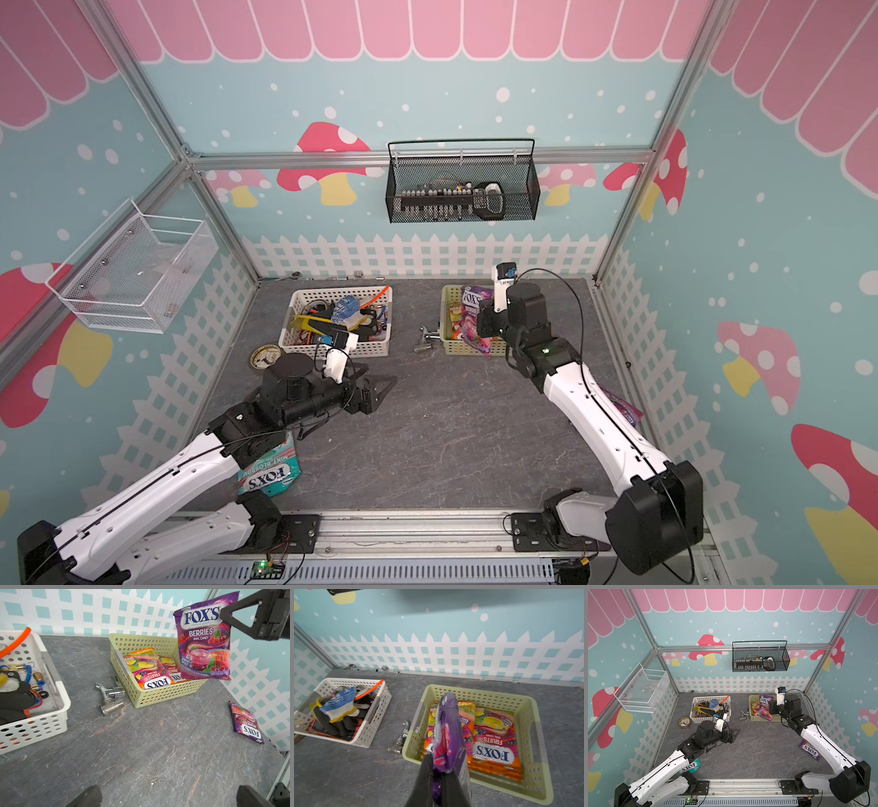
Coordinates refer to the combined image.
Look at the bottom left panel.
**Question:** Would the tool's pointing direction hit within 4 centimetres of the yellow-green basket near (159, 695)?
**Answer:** No.

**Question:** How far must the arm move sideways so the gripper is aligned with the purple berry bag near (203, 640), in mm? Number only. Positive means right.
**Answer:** +80

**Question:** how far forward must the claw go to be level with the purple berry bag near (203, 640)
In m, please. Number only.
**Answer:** 0.279

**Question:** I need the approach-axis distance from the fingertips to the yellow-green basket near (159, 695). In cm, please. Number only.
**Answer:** 33.3

